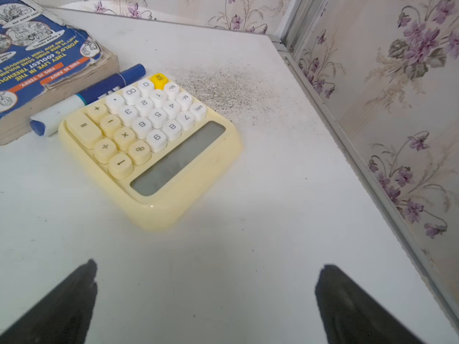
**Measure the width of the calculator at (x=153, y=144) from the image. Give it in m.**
roughly 0.126 m

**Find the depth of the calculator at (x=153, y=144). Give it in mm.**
210 mm.

